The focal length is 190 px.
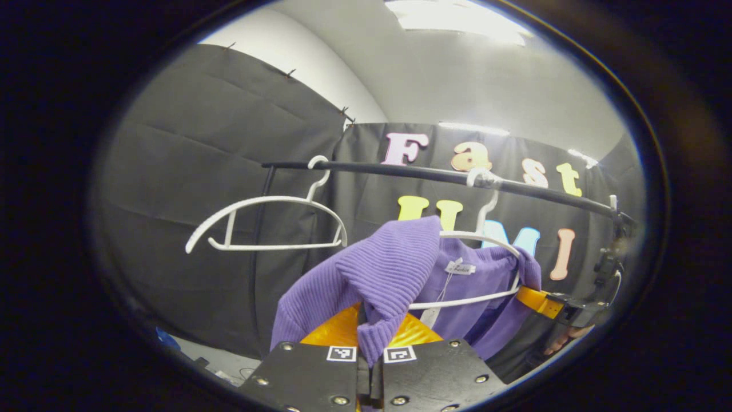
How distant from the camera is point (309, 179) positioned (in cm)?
103.9

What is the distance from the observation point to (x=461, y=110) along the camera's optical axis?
183.2 cm

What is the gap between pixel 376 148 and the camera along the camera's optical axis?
1116 mm

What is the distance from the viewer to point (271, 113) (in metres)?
0.80

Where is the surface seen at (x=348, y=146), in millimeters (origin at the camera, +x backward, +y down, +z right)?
(-1210, -498, -125)

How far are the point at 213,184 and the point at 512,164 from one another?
149.9cm

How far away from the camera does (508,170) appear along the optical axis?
729mm

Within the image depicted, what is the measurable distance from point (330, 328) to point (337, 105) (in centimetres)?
157.7

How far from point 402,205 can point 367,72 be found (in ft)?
6.69

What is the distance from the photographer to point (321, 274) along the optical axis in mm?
140

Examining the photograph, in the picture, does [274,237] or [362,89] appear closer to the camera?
[274,237]

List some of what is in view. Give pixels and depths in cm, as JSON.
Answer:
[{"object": "purple sweater", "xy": [394, 269], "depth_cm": 11.7}]

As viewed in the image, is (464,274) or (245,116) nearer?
(464,274)

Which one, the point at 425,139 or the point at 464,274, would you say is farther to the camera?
the point at 425,139

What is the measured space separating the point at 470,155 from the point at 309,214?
1006mm

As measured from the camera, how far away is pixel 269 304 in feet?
2.68

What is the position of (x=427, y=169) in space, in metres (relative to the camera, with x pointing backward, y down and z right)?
(-0.238, -0.062, 0.085)

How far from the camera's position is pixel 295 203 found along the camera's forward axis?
967mm
